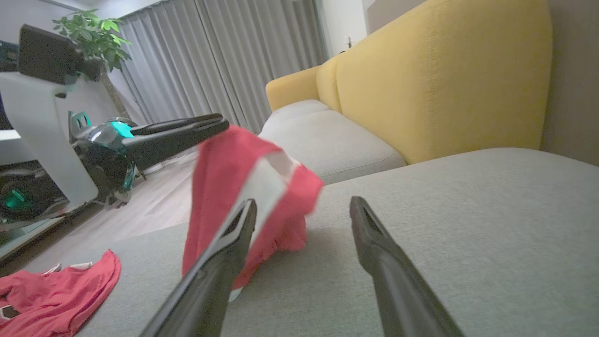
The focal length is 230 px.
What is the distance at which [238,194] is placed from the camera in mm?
228

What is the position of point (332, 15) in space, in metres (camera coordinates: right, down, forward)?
(0.344, -1.830, 2.403)

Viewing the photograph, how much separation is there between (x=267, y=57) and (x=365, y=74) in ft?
9.71

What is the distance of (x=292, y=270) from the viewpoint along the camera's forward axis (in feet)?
0.88

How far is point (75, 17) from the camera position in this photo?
2.39m

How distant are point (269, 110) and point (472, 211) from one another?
11.983 ft

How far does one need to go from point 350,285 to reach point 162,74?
4.18 metres

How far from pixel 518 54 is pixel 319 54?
3334 mm

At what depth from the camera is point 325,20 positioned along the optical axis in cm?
278.4

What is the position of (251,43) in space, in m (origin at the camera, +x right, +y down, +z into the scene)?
(-0.695, -2.058, 3.257)

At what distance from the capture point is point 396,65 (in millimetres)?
608

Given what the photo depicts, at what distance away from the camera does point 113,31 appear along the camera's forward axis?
2674 millimetres

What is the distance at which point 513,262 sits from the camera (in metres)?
0.21

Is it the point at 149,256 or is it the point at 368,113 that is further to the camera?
the point at 368,113

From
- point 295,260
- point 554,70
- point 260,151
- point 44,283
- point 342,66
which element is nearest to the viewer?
point 260,151

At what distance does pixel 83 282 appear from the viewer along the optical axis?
0.38 metres

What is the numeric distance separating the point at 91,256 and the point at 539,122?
106.8 centimetres

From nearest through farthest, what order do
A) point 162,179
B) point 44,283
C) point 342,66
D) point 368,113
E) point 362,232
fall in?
point 362,232
point 44,283
point 368,113
point 342,66
point 162,179

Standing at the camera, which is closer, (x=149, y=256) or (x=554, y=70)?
(x=149, y=256)

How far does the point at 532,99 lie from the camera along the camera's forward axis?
500mm

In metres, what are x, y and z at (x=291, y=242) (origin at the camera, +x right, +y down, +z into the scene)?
(-0.010, 0.064, 0.272)

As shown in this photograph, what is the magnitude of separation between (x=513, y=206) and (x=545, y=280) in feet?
0.37
